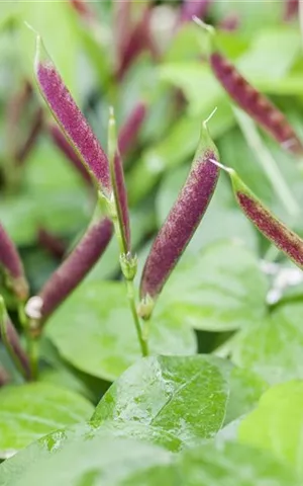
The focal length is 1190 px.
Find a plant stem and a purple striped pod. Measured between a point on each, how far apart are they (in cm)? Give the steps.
Plant stem: at (130, 289), depth ≈ 30.4 cm
Purple striped pod: at (180, 222), depth ≈ 28.9 cm
Offset in the image plane ≈ 2.1 cm
Depth offset = 30.4 - 28.9 = 1.5 cm
Total distance = sqrt(offset in the image plane^2 + depth offset^2) = sqrt(2.1^2 + 1.5^2) = 2.6 cm
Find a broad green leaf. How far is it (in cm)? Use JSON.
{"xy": [111, 331], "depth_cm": 35.0}
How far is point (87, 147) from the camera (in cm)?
28.7
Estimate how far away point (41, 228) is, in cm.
44.3
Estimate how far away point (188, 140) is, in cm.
44.9
